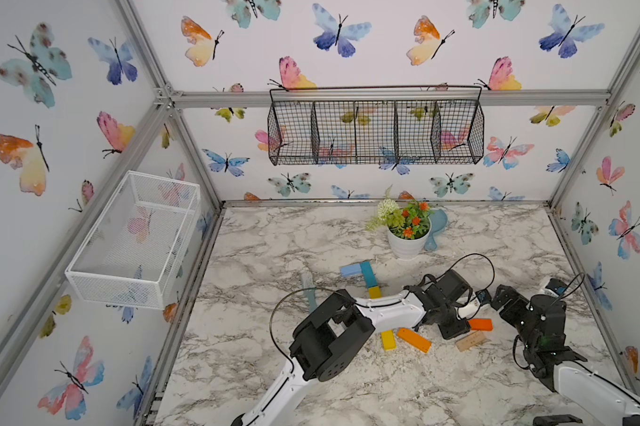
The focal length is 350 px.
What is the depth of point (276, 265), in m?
1.076
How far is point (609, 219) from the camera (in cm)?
99.1
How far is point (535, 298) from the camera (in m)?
0.711
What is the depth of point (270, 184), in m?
1.217
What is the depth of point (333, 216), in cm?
120.6
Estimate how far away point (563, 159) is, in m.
1.138
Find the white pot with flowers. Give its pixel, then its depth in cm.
(407, 225), 98.9 cm
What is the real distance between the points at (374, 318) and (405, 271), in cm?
47.9
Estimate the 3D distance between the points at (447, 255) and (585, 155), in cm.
51.6
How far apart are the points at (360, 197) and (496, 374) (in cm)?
72.0
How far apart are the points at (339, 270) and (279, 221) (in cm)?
28.9
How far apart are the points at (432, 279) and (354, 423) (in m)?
0.372
